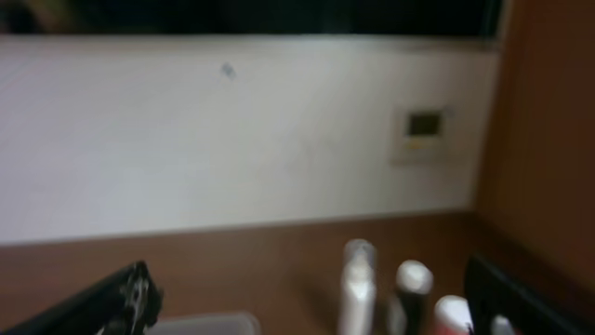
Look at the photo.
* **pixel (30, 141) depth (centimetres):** 56.8
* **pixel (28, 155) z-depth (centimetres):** 57.6
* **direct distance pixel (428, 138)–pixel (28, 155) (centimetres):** 81.2
